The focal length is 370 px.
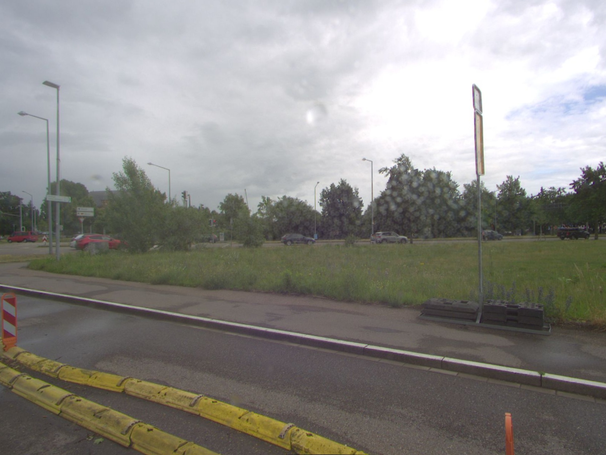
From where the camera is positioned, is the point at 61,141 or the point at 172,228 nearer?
the point at 61,141

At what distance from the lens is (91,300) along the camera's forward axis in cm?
878

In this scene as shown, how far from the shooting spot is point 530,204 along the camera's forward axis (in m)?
74.4

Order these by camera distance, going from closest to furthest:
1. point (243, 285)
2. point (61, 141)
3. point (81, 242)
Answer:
1. point (243, 285)
2. point (61, 141)
3. point (81, 242)

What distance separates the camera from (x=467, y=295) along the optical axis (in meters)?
7.62

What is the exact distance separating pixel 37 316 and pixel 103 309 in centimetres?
110

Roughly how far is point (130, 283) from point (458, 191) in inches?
2697

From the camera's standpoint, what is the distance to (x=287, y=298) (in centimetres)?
811

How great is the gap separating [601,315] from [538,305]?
102 cm

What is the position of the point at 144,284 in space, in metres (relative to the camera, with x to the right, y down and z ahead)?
(-4.55, 1.57, 11.02)

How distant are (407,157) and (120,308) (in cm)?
4181

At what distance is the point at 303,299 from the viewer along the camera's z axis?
8.00 m

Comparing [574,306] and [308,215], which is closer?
[574,306]

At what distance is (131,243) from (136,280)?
1375 centimetres

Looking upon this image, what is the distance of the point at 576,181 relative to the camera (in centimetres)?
5194

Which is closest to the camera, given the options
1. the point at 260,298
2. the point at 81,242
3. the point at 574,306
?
the point at 574,306

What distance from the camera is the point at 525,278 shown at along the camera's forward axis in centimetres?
1036

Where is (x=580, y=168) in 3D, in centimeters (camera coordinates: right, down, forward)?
(4038, -830, 5196)

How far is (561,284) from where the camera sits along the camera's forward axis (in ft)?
29.2

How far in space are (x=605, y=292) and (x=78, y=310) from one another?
11.2m

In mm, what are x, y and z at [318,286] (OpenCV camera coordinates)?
(361, 1292, 8514)

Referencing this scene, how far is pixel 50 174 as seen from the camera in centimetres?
2856

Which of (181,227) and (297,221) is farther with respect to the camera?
(297,221)
